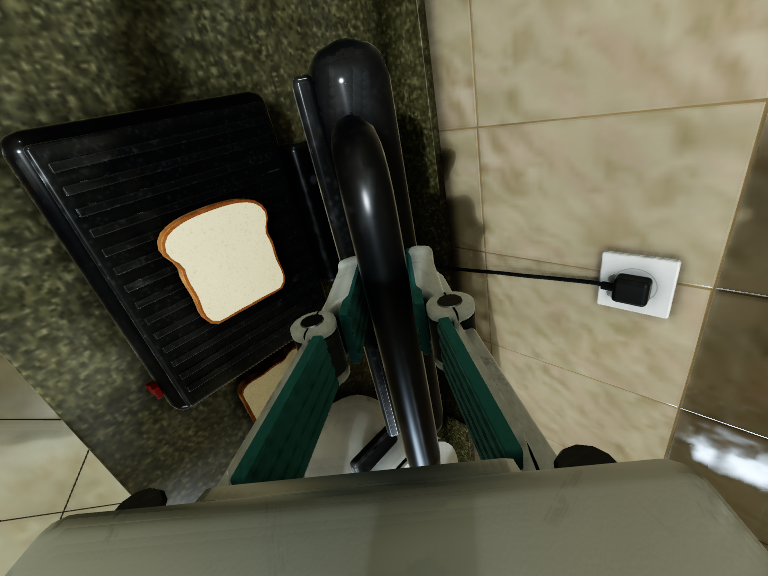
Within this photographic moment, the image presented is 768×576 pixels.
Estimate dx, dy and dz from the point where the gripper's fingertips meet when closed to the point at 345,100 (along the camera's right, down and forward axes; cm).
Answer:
(-2.1, -9.4, 0.7)

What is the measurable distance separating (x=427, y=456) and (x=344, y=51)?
0.224 meters

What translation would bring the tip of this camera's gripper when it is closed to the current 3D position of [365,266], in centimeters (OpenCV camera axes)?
(-1.0, -0.9, -1.7)

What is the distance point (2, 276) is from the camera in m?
0.307

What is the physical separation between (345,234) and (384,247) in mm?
77

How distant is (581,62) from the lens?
406 mm

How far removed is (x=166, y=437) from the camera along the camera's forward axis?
0.436 meters

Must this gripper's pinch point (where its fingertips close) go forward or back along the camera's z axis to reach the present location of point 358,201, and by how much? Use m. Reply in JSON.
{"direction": "back", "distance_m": 0.032}

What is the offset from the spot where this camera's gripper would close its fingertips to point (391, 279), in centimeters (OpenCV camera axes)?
(0.1, -0.4, -1.6)

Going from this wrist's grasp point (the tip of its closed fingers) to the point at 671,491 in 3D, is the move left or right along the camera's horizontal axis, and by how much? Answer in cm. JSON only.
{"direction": "right", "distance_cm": 3.2}

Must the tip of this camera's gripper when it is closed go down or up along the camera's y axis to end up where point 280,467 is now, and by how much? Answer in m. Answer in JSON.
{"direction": "down", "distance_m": 0.045}

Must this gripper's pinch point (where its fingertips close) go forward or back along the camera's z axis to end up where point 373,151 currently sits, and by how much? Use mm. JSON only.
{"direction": "back", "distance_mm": 31}

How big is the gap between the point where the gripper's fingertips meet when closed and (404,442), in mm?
102

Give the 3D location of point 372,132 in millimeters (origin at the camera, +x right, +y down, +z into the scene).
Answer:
(-5, -65, 149)

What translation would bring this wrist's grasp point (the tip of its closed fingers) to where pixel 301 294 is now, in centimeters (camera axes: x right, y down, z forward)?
(-10.9, 0.8, 29.3)

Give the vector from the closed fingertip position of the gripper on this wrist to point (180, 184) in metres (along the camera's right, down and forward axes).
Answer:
(-0.194, -0.098, 0.165)

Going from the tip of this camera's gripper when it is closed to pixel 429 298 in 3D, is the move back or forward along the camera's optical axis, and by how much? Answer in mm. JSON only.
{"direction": "back", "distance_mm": 36}

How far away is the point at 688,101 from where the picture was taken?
1.188 feet

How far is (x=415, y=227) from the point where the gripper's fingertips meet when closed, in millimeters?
526

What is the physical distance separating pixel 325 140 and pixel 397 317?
10.6 centimetres
